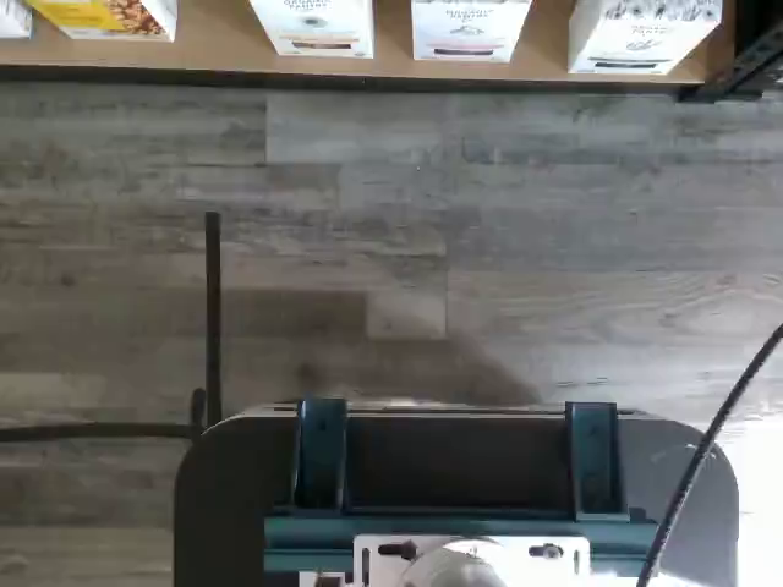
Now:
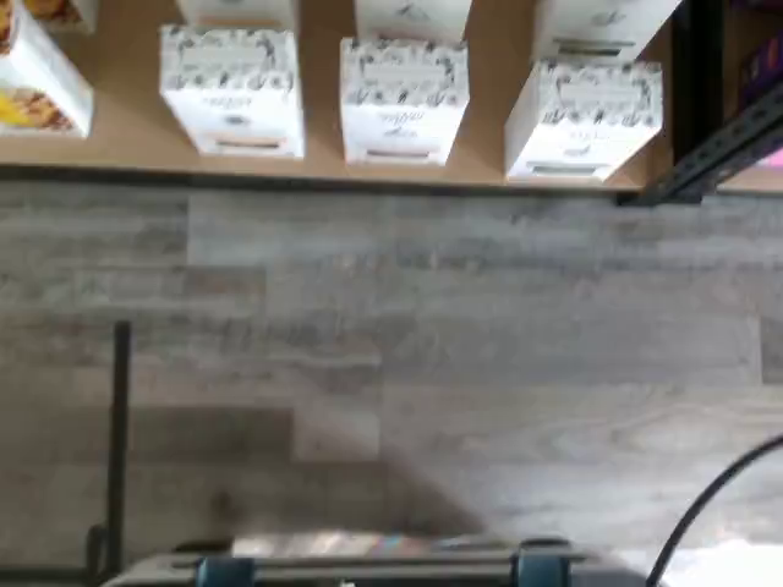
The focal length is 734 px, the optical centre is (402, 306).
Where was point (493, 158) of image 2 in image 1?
[556, 54]
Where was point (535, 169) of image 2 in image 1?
[597, 65]
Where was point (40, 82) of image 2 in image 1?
out of view
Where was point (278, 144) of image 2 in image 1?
[350, 45]
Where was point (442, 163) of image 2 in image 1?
[506, 60]
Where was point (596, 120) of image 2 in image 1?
[657, 14]
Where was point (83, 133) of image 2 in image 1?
[171, 37]
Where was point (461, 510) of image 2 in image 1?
[519, 385]
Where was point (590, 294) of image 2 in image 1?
[647, 186]
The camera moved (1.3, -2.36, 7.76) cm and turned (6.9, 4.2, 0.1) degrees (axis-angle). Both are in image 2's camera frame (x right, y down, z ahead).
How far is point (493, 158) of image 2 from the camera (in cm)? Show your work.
Same point in image 1: (556, 54)
Lens distortion: small
Without the rotation = (556, 54) rotated by (-6.9, -4.2, -0.1) degrees = (496, 152)
Shift in y = 152 - 158 = -6 px, too small to triangulate
Depth by eye ≈ 88.8 cm
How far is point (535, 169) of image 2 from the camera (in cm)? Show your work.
Same point in image 1: (597, 65)
Lens distortion: small
Without the rotation = (597, 65) rotated by (-6.9, -4.2, -0.1) degrees = (535, 162)
Shift in y = 162 - 169 = -7 px, too small to triangulate
Depth by eye ≈ 84.4 cm
